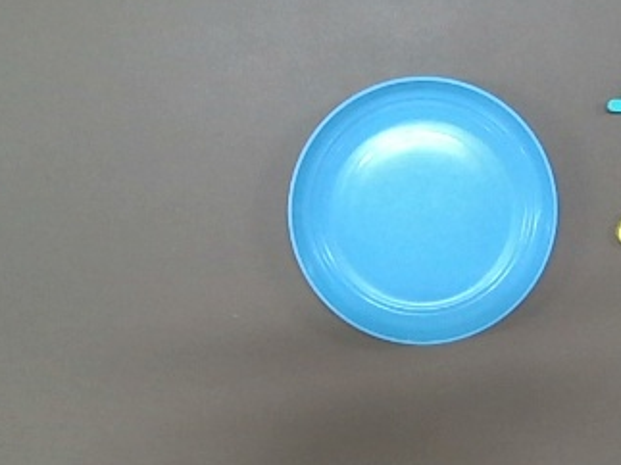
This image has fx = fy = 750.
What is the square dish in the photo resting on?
The dish is round; it's on a plain grey-brown surface.
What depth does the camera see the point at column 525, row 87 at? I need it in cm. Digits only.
54.9
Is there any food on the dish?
No, it's empty.
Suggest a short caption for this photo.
Empty blue plate on a grey-brown surface
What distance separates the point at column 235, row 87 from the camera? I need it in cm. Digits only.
57.1
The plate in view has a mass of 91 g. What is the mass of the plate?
The plate has a mass of 91 g.
